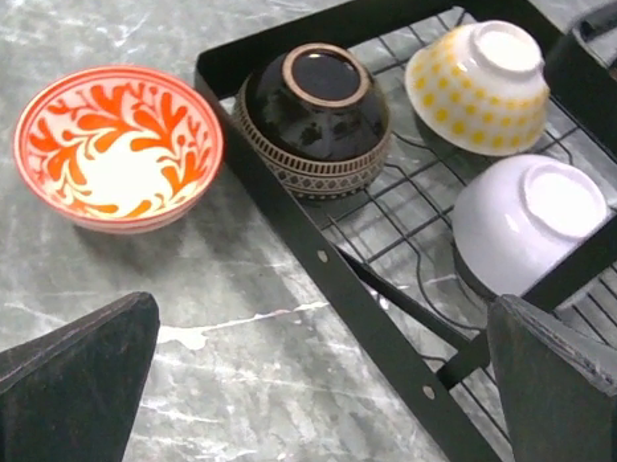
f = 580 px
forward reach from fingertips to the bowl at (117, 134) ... 8.3 in
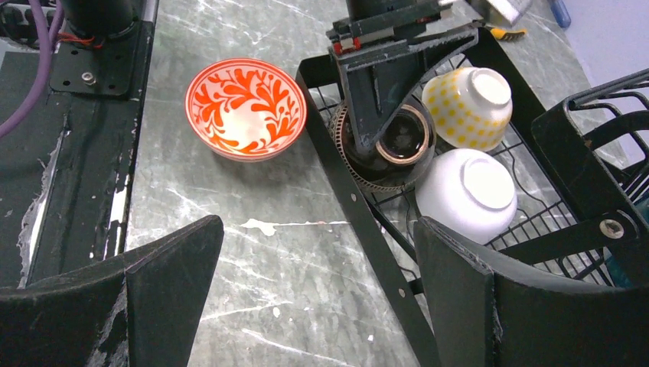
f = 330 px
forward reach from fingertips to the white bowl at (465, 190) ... 4.8 in
